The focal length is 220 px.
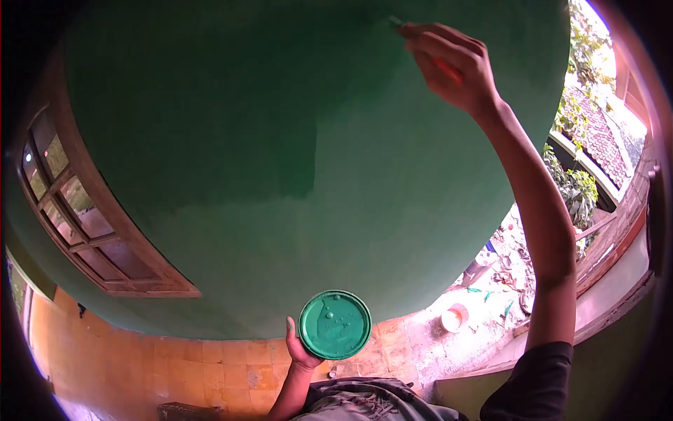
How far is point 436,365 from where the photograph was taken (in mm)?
1179

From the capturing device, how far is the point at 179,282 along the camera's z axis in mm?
633

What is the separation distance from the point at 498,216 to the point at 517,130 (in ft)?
2.116

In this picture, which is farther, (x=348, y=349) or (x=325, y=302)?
(x=325, y=302)

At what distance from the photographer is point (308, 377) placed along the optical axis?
0.417 m

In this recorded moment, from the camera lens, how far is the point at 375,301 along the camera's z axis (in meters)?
1.020

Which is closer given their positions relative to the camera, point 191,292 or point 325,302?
point 325,302

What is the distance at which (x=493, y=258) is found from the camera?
1.386m

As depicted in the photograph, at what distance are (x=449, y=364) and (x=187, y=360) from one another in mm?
2000

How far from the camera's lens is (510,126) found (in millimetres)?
165

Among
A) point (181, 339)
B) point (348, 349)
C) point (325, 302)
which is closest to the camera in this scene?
point (348, 349)

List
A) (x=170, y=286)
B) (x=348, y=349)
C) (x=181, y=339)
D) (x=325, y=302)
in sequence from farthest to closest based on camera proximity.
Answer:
(x=181, y=339) > (x=170, y=286) > (x=325, y=302) > (x=348, y=349)

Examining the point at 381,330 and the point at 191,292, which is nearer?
the point at 191,292

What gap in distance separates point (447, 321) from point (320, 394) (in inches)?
50.64

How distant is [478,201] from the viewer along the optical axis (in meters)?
0.560

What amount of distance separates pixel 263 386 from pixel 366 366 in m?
0.732

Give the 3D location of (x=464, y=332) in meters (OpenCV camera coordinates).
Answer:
(1.029, 0.882, 1.302)

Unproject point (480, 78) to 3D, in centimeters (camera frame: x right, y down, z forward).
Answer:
(16.0, -15.7, 15.5)

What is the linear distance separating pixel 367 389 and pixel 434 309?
144.2 centimetres

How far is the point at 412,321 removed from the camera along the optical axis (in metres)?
1.433

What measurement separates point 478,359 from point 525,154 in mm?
1748

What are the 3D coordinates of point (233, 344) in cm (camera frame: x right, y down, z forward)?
(-75.2, 91.9, 128.8)

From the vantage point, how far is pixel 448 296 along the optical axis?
1.546 meters
